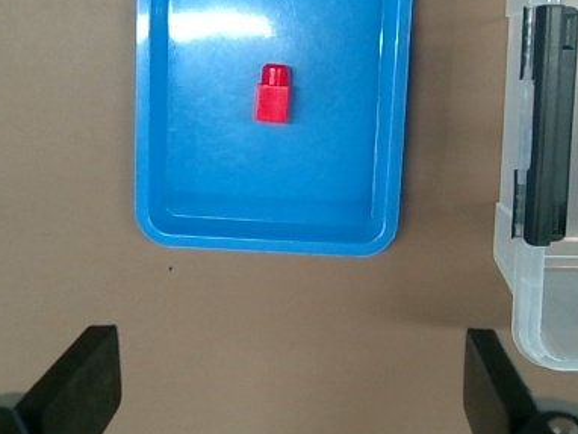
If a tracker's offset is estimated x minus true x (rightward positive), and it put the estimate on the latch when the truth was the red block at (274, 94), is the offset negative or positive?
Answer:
positive
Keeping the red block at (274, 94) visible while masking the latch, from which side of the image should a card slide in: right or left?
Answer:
right
